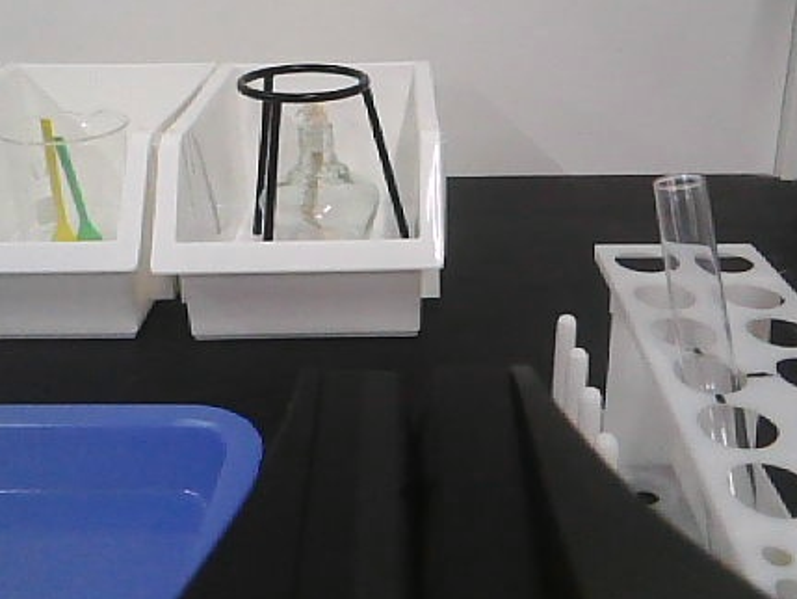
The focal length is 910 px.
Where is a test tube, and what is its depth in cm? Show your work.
Location: (705, 369)
Edges: (671, 175), (713, 392)
Apparent span = sqrt((713 - 671)^2 + (392 - 175)^2) = 221 px
Physical span ≈ 7.2 cm
Distance = focal length * physical span / apparent span = 910 * 7.2 / 221 = 29.6 cm
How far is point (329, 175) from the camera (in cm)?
58.5
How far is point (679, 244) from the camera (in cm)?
31.1
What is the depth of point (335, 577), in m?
0.073
